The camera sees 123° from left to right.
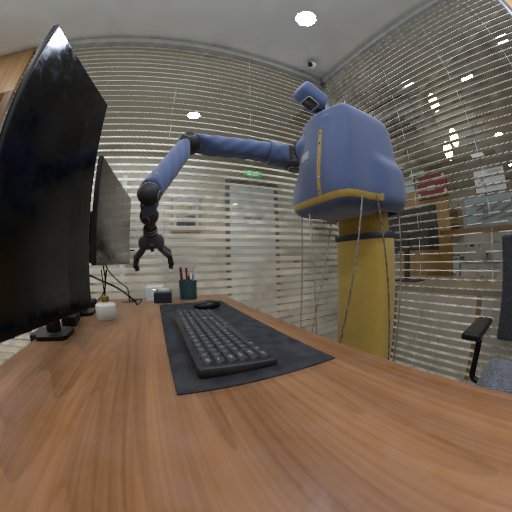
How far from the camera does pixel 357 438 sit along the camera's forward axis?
0.568 ft

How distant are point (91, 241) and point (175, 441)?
0.577 meters

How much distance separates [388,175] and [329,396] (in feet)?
2.920

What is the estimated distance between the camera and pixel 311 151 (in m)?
0.945

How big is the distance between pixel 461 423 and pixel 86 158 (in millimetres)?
801

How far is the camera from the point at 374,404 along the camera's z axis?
226mm

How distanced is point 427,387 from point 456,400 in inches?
2.04

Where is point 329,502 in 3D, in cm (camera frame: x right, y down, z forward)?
(5.4, 18.1, 10.2)

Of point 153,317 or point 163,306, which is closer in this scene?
point 153,317

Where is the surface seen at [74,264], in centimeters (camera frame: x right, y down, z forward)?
(-39.4, 1.8, 41.6)

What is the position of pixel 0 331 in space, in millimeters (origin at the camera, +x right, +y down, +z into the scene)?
(-354, 105, 182)

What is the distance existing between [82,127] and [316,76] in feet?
6.537

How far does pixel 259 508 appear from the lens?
10.3 centimetres

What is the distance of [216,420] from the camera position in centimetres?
22.3

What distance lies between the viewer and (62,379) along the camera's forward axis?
251 mm

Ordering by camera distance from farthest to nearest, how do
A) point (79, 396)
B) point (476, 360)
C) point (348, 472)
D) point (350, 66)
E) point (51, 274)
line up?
point (350, 66)
point (476, 360)
point (51, 274)
point (79, 396)
point (348, 472)

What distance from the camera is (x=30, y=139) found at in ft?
0.764

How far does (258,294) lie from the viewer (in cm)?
140.0

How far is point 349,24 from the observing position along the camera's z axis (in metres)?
0.987

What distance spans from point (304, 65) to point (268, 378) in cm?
213.0

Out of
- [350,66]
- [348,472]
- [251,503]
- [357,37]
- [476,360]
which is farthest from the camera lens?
[350,66]

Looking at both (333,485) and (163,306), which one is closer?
(333,485)

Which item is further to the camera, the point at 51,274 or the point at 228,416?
the point at 51,274
